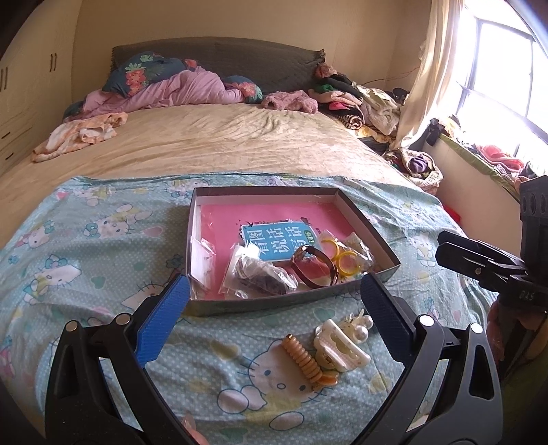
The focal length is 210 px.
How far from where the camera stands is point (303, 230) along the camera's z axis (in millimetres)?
362

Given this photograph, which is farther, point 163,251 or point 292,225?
point 292,225

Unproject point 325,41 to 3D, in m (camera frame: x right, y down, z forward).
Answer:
(0.568, -1.923, 1.634)

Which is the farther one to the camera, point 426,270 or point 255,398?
point 426,270

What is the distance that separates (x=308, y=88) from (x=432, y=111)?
3.981ft

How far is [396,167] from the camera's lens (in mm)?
1431

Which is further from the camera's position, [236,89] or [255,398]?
[236,89]

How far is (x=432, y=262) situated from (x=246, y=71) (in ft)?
6.56

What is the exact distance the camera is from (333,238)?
12.26 inches

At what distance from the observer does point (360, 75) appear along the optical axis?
1898mm

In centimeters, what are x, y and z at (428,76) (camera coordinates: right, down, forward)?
(138.1, -126.4, 116.1)

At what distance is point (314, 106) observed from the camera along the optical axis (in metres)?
1.38

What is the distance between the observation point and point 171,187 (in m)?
0.41

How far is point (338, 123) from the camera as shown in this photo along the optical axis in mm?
1501

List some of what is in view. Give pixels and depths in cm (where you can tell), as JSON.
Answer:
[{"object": "pink quilt", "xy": [177, 89], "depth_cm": 110.8}, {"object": "orange spiral hair tie", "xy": [303, 359]}, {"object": "red-brown bangle", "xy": [323, 257]}, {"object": "open box", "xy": [372, 231], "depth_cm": 35.2}, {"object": "large bed", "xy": [223, 144], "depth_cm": 63.9}, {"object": "pearl clip", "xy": [363, 324], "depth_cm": 21.9}]

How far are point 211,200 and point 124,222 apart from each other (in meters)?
0.17

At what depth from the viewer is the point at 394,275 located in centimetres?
31.3

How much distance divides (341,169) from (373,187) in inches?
4.83
